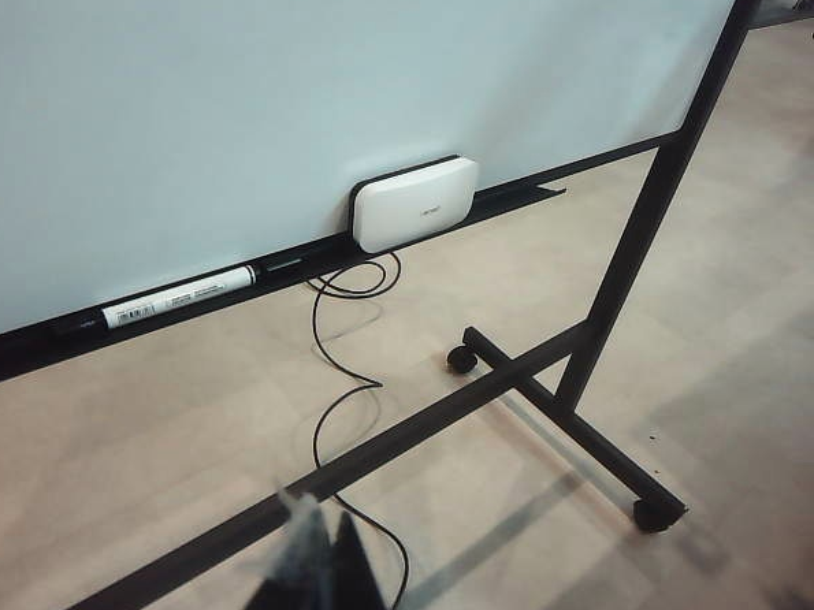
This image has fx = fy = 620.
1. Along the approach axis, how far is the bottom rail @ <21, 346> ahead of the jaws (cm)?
25.2 centimetres
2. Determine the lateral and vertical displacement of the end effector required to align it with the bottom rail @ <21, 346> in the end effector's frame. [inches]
left: 8.6 inches, down: 5.5 inches
